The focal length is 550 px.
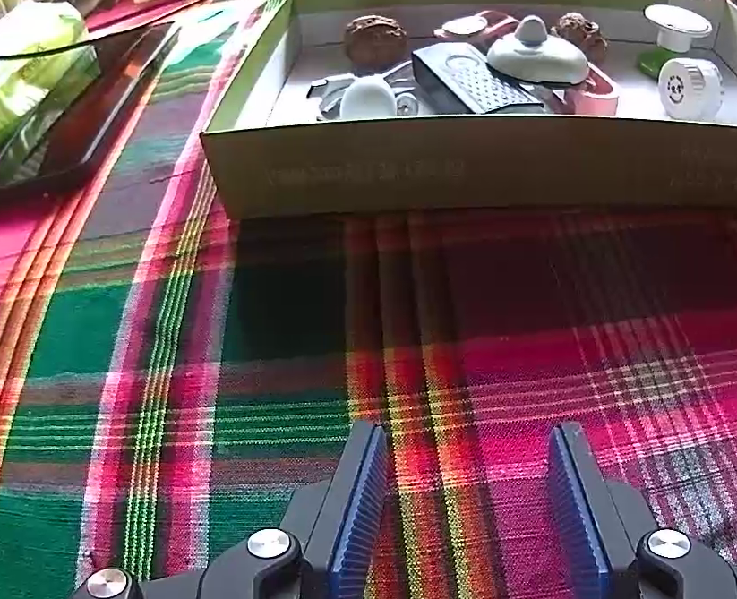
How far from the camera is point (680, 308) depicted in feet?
0.47

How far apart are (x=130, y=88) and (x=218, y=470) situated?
217 mm

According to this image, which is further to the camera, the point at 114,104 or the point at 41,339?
the point at 114,104

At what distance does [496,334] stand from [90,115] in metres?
0.24

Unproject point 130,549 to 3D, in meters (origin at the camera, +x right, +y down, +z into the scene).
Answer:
(-0.062, 0.061, 0.119)

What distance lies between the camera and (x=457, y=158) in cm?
16.0

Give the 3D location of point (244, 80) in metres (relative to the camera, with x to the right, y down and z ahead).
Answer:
(-0.049, -0.082, 0.195)

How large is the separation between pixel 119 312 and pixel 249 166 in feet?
0.21

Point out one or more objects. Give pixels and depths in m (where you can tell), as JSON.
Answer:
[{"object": "shallow green-and-white cardboard box", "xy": [531, 169], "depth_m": 0.161}, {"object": "dark phone", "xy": [79, 118], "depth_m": 0.262}, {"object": "white cylinder", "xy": [685, 85], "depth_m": 0.186}, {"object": "knob", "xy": [536, 53], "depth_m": 0.184}, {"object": "pink ring", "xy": [596, 99]}]

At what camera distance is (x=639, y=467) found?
0.11 m

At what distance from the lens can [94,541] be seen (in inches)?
4.75

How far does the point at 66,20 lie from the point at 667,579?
40.8cm

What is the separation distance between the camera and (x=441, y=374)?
0.460 feet

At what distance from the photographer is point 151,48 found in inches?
11.34

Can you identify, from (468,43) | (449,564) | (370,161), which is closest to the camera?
(449,564)

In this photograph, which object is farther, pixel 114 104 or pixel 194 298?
pixel 114 104

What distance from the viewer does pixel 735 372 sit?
0.412 feet

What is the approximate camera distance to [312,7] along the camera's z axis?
10.20 inches
